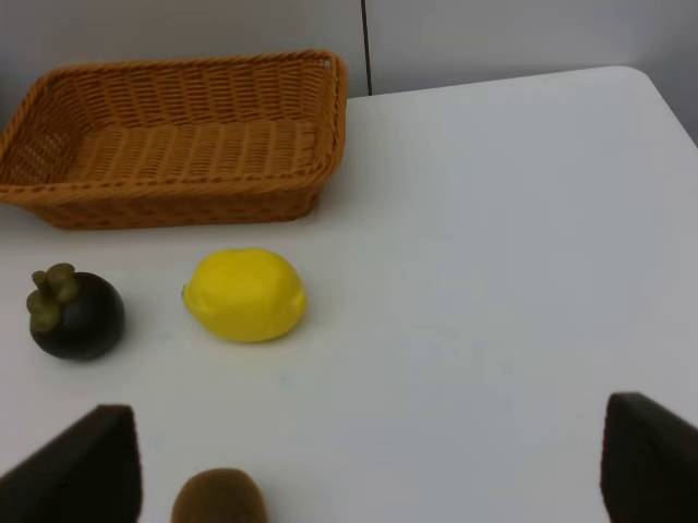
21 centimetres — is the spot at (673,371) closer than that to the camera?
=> no
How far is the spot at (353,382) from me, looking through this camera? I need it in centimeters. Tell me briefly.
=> Depth: 44.1 centimetres.
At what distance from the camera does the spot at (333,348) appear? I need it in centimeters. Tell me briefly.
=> Around 46.2 centimetres.
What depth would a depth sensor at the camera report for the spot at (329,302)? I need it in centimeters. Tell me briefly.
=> Roughly 49.0 centimetres.
